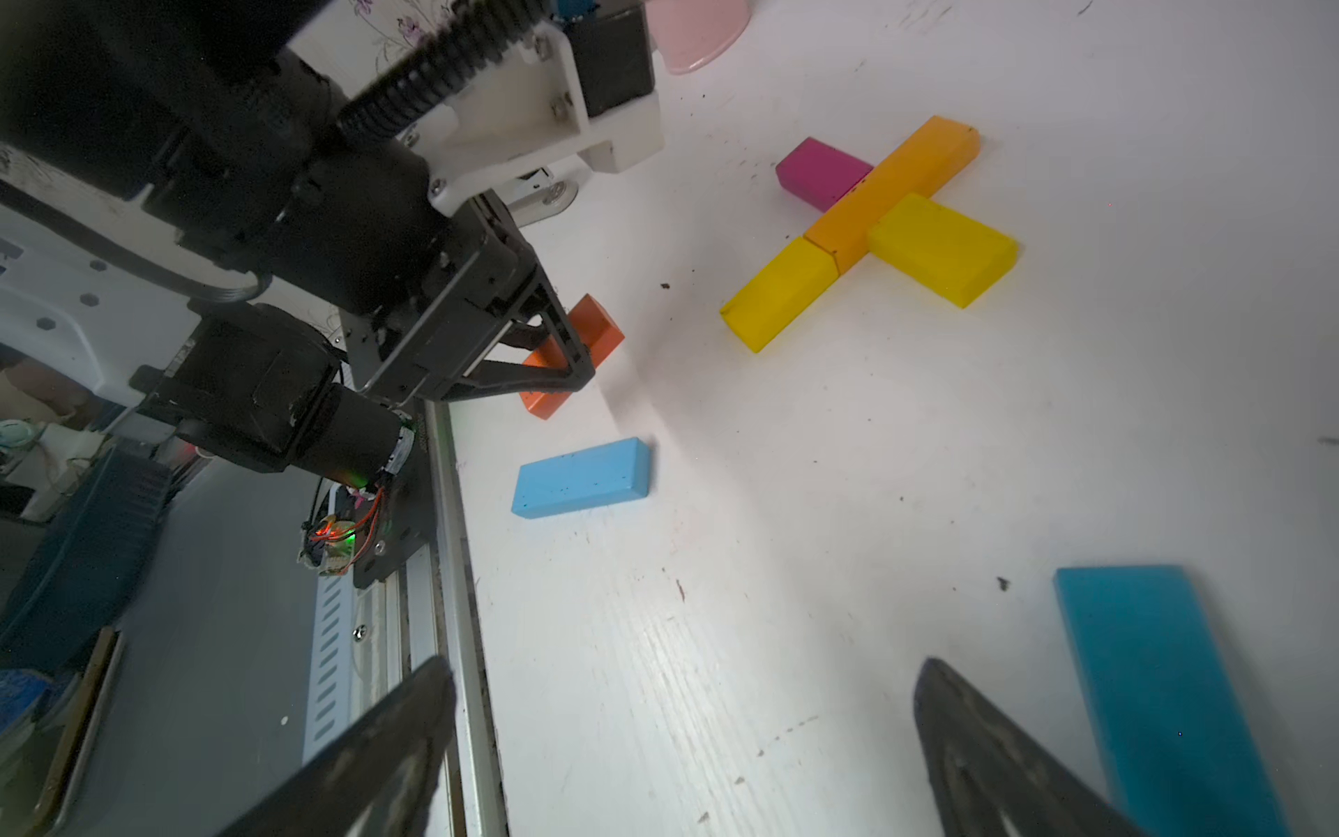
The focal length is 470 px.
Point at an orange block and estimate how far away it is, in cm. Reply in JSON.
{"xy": [941, 146], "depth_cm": 24.0}
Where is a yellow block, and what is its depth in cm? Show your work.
Position in the image: (932, 242)
Edges: (888, 213), (997, 280)
Span in the image = √((997 − 888)² + (280 − 213)²) = 128 px
Actual span ≈ 6.0 cm
Distance from the camera = focal length × actual span ÷ span in the image = 470 × 6.0 ÷ 128 = 22.0 cm
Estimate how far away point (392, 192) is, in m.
0.14
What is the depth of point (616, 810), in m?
0.19
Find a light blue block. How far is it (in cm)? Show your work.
Position in the image: (602, 475)
Edges: (575, 453), (586, 507)
Span in the image = √((586 − 575)² + (507 − 453)²) = 55 px
Actual span ≈ 3.1 cm
Distance from the camera = focal length × actual span ÷ span in the image = 470 × 3.1 ÷ 55 = 26.5 cm
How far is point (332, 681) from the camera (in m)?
0.30
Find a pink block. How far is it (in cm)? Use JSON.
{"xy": [820, 172], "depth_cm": 27.8}
